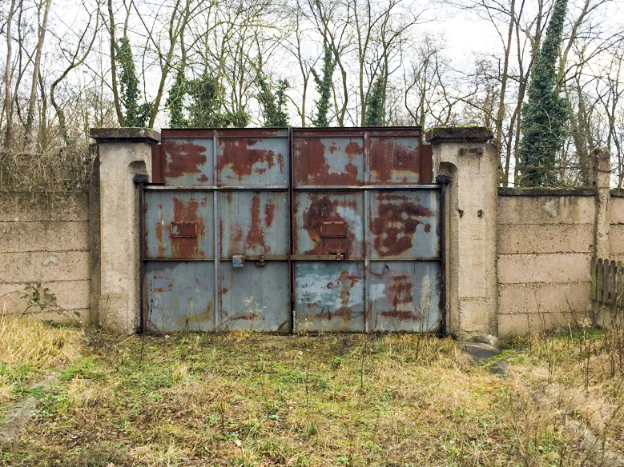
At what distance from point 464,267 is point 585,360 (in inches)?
71.1

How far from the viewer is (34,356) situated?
5.92m

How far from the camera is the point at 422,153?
747cm

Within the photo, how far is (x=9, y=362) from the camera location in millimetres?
5700

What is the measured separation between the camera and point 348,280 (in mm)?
7563

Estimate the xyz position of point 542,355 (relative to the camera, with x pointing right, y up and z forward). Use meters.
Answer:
(2.71, -1.43, 6.44)

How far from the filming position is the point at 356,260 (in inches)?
297

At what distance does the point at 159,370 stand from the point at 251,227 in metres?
2.44

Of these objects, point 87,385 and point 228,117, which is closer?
point 87,385

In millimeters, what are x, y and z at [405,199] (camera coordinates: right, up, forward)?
(1293, 473, 7489)

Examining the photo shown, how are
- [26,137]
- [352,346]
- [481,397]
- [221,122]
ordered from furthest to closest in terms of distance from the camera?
[221,122] > [26,137] > [352,346] > [481,397]

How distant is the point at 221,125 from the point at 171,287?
9243 mm

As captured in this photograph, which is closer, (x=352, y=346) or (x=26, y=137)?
(x=352, y=346)

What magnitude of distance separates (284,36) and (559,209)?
13.0 meters

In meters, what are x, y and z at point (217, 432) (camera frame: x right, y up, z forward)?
(-0.73, -1.53, 4.28)

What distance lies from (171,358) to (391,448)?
10.6 ft

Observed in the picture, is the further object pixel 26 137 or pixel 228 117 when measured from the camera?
pixel 228 117

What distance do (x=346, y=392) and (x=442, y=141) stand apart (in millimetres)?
3643

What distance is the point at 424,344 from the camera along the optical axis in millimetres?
6952

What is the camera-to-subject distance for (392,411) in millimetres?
4748

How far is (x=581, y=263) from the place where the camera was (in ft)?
24.4

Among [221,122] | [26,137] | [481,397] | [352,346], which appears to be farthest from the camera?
[221,122]

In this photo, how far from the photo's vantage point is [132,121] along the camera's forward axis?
15468 mm
